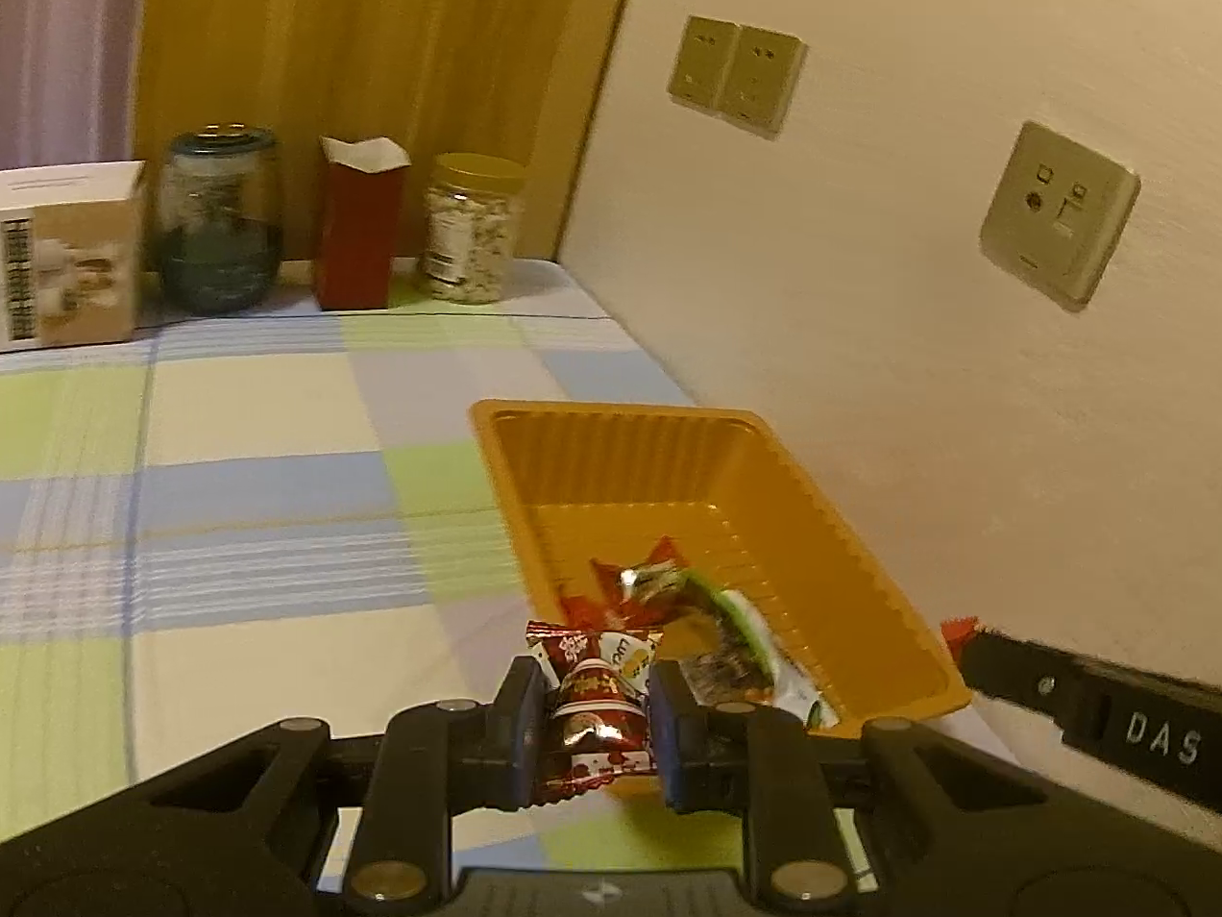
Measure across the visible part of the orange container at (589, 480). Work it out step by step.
Physical size ~ 26.4 cm
Edges: (482, 450), (926, 626)
Apparent size = sqrt((926 - 482)**2 + (626 - 450)**2) = 478 px
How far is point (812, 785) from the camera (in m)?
0.079
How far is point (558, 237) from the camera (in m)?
0.829
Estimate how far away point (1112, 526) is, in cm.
32.3
